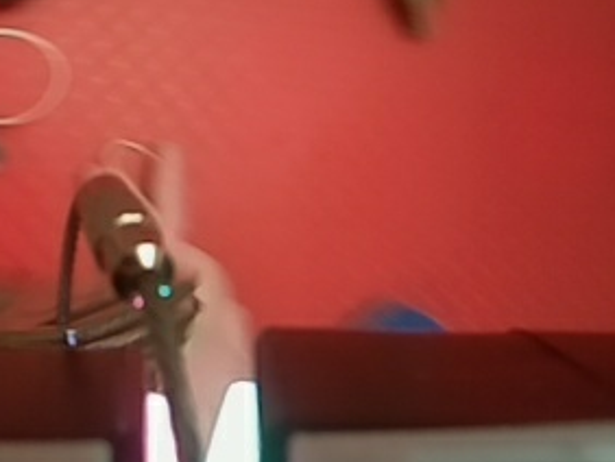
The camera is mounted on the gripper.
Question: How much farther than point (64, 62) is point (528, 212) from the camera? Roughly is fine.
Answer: By about 8 cm.

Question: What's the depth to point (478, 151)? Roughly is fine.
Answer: Depth: 28 cm.

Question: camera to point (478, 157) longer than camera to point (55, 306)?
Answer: Yes.

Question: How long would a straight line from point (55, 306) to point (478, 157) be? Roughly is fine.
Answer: That's roughly 16 cm.

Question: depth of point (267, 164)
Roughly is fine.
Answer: That's 24 cm.

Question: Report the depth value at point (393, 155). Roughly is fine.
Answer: Somewhere near 26 cm.

